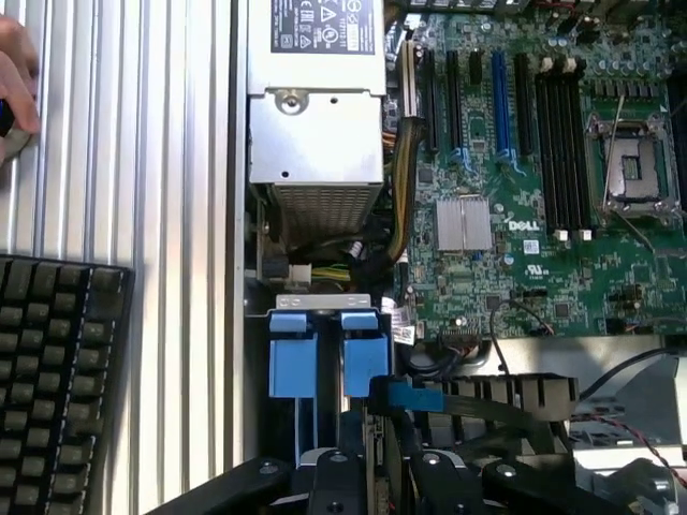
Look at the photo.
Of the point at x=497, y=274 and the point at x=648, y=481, the point at x=497, y=274 is lower.
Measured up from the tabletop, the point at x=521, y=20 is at 0.015 m.
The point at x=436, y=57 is 0.018 m above the tabletop.
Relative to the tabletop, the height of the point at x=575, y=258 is 0.016 m.
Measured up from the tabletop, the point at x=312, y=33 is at 0.166 m.
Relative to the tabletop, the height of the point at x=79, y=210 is 0.000 m.
